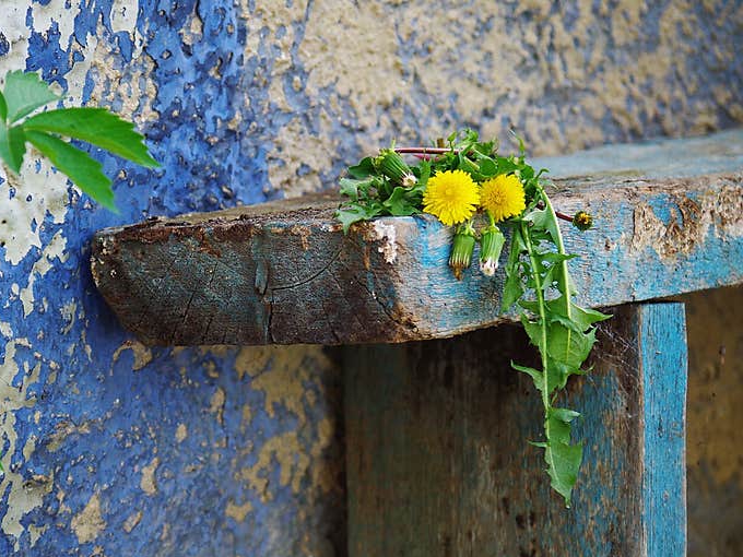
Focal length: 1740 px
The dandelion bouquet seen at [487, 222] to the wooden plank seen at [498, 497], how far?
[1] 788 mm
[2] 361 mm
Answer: 2
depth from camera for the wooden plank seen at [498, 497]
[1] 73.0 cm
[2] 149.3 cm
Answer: 2
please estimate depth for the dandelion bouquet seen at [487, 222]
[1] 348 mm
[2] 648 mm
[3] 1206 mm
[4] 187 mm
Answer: 3
